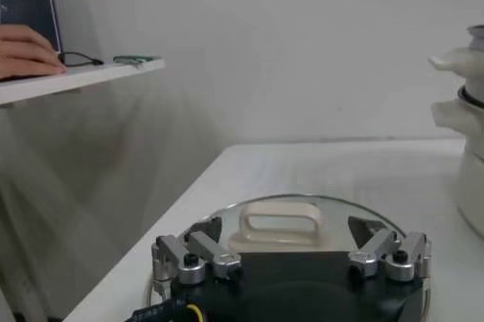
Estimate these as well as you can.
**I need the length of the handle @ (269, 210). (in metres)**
0.084 m

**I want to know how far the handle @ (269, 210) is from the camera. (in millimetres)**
315 mm

